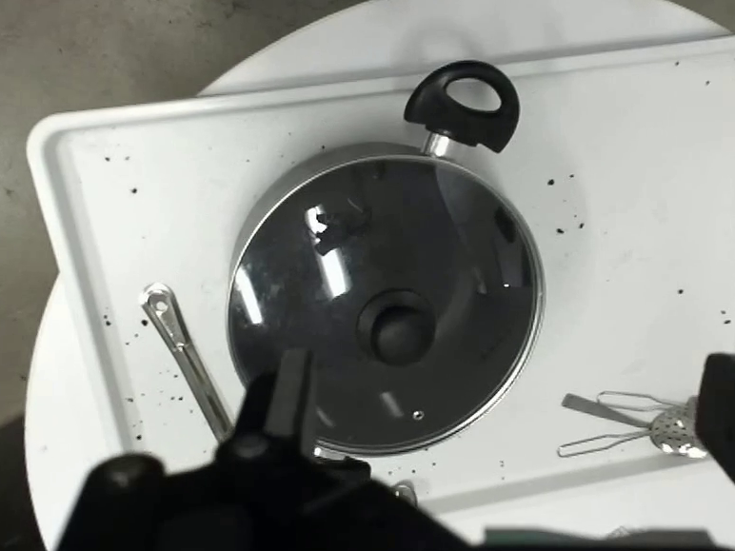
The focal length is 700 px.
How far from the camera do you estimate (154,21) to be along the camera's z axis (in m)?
1.308

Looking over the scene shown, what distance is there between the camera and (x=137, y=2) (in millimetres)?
1293

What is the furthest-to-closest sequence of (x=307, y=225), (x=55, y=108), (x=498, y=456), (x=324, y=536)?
(x=55, y=108), (x=498, y=456), (x=307, y=225), (x=324, y=536)

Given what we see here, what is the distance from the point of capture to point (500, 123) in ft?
1.719

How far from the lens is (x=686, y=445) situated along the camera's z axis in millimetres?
761

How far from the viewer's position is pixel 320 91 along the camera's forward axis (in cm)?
58.2

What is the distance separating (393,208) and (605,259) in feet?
0.807

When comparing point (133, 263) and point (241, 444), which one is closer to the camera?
point (241, 444)

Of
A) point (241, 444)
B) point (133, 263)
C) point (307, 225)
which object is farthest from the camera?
point (133, 263)

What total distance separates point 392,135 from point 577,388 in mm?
327

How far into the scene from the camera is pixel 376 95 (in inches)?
23.70

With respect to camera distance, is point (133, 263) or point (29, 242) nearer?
point (133, 263)

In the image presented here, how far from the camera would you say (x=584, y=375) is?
28.18 inches

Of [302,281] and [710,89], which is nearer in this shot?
[302,281]

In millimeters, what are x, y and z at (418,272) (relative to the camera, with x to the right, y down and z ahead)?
(41, -2, 564)

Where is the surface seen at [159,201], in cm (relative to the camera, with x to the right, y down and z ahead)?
(-17.8, -6.3, 60.0)

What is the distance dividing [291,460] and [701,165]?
65.4cm

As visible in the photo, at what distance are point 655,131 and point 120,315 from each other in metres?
0.513

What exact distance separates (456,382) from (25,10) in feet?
3.684

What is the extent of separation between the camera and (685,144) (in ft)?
2.139

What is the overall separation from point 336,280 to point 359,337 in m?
0.050

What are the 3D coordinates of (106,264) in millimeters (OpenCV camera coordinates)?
(-227, -10, 608)

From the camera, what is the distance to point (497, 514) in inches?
29.32
